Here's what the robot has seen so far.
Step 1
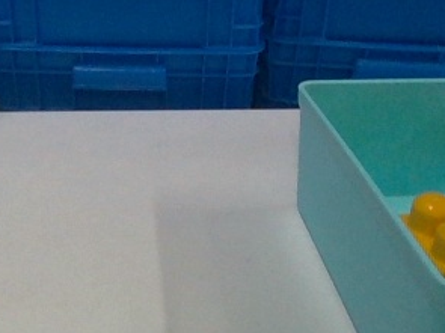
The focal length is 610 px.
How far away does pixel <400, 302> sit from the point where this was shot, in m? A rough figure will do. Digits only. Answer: 0.30
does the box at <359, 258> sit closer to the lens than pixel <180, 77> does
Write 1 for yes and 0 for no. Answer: 1
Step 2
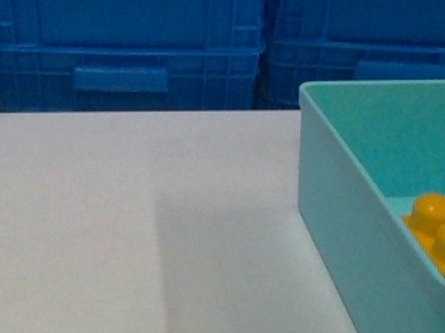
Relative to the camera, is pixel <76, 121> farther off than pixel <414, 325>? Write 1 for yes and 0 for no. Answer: 1
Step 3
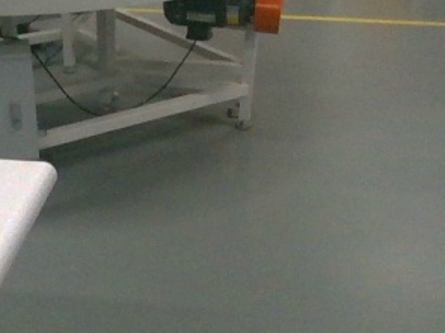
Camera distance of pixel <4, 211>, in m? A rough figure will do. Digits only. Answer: 0.48
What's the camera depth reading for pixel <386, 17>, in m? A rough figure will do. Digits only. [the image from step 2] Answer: 0.70
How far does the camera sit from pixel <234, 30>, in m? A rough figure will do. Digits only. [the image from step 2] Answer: 0.66
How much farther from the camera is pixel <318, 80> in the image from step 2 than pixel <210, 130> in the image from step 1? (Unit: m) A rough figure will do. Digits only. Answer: 0.13
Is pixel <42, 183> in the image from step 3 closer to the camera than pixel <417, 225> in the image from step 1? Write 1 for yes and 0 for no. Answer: 0
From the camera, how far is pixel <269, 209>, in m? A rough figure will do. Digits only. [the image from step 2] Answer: 0.49
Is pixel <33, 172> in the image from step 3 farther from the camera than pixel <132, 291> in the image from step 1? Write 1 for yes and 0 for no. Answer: 1
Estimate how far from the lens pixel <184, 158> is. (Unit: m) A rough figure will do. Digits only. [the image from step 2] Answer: 0.55
